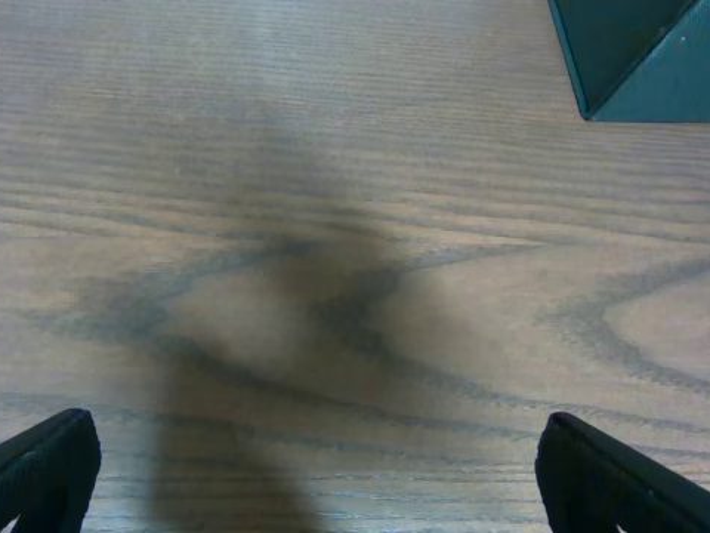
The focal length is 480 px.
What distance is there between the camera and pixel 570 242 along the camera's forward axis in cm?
23.7

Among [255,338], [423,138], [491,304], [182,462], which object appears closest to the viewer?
[182,462]

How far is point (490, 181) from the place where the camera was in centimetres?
24.3

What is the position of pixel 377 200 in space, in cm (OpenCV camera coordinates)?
(1.0, -3.1, 22.9)

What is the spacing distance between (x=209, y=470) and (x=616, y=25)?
10.76 inches

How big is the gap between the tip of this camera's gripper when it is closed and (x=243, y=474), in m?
0.100

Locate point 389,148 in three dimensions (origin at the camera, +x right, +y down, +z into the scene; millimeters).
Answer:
(17, -58, 241)

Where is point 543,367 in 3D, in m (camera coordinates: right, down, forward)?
(0.080, 0.043, 0.212)

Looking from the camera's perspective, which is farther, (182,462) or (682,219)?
(682,219)

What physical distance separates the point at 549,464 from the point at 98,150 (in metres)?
0.220

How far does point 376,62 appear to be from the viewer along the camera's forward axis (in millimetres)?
260

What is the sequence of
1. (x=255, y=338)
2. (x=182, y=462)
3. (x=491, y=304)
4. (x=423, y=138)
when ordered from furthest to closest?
(x=423, y=138)
(x=491, y=304)
(x=255, y=338)
(x=182, y=462)

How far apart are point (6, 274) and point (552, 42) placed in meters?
0.307

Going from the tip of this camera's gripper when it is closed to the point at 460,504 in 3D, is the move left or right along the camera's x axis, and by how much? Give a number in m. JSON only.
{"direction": "right", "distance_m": 0.049}

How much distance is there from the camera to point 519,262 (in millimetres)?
229

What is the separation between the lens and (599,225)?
9.57 inches

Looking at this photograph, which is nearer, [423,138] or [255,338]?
[255,338]

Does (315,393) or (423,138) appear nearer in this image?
(315,393)

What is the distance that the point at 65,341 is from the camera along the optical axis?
7.26 inches

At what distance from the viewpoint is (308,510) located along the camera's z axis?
17.8cm

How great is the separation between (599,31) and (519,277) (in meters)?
0.138

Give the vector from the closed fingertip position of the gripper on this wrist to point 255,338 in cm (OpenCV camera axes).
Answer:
(-3.3, -0.4, 10.2)

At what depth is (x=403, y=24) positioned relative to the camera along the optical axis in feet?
0.897

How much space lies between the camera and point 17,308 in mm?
186

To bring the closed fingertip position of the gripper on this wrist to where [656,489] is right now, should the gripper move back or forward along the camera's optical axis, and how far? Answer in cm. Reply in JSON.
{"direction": "back", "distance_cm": 2.7}

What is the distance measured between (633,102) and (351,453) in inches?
8.69

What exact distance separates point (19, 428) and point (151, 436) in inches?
1.96
